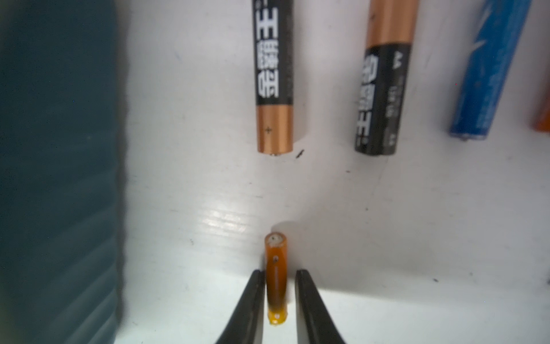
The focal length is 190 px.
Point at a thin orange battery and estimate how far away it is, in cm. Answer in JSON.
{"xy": [276, 240], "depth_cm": 9.0}
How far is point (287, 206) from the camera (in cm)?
8.8
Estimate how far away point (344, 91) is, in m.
0.073
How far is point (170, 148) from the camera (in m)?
0.084
